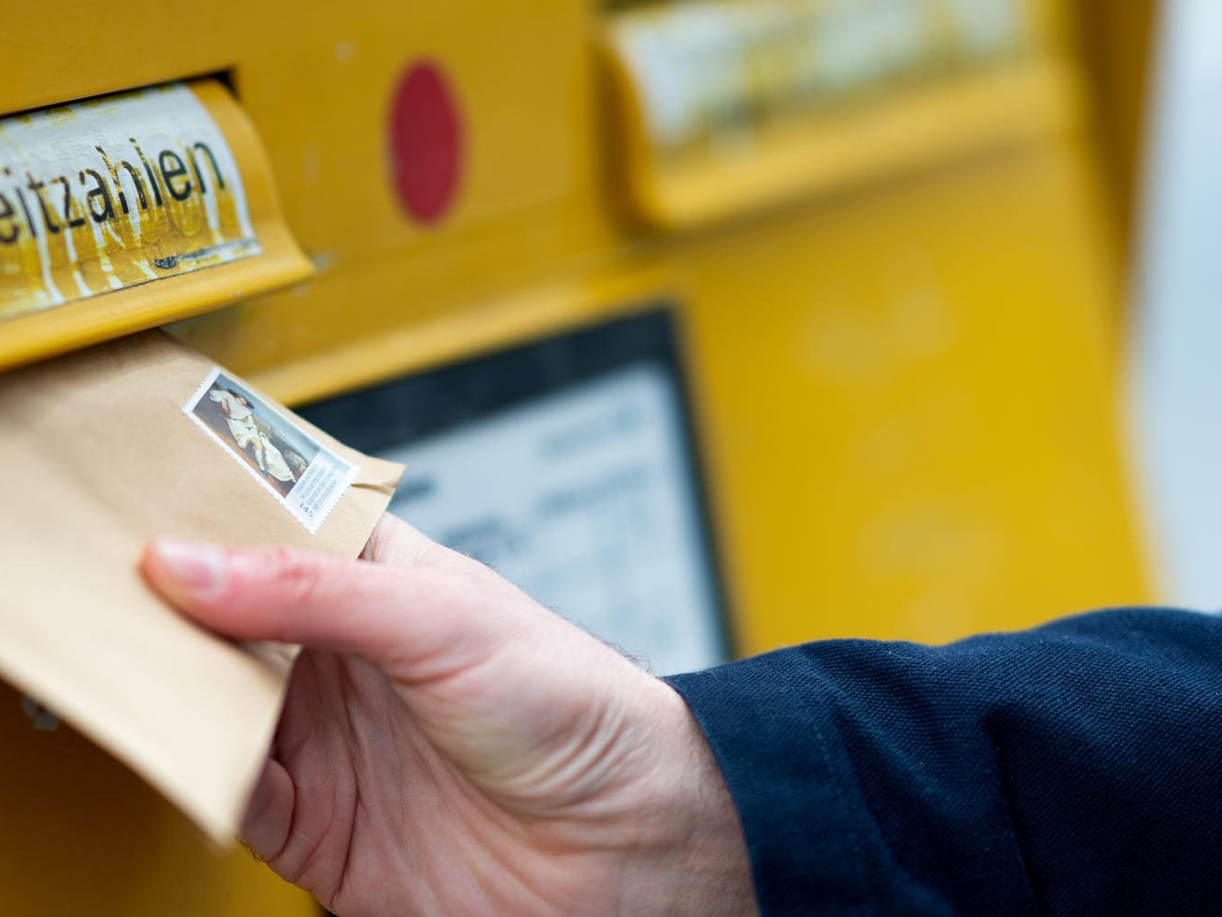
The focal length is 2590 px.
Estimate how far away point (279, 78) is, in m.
0.594
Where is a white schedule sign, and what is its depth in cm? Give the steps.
Location: (581, 511)
Edges: (458, 426), (721, 619)
Size in pixels = sqrt((721 - 458)**2 + (619 - 426)**2) = 326 px
Physical size ~ 8.6 cm
Distance from the camera = focal length * physical size / size in pixels = 2590 * 8.6 / 326 = 68.3 cm
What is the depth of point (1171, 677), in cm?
61.9
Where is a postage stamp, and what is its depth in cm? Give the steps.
Location: (270, 447)
Edges: (200, 384), (335, 505)
Size in pixels = sqrt((335 - 200)**2 + (505 - 384)**2) = 181 px
Physical size ~ 3.9 cm
Distance from the camera = focal length * physical size / size in pixels = 2590 * 3.9 / 181 = 55.8 cm
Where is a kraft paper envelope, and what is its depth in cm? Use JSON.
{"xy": [74, 538], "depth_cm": 50.4}
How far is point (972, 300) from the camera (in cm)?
81.1
